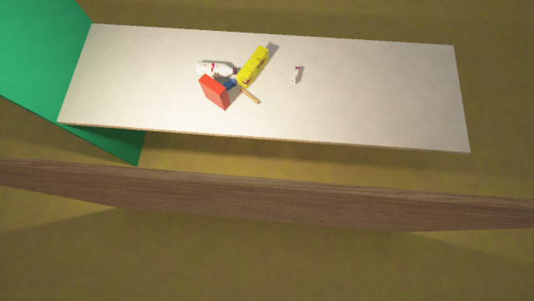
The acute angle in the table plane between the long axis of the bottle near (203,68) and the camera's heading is 83°.
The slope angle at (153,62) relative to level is 0°.
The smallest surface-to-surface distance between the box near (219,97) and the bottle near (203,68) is 0.06 m.
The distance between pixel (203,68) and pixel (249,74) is 0.21 m.
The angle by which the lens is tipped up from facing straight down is 18°.
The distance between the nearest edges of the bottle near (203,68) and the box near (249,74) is 0.02 m.
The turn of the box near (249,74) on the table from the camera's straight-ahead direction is 34°.
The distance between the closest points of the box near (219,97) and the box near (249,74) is 0.10 m.
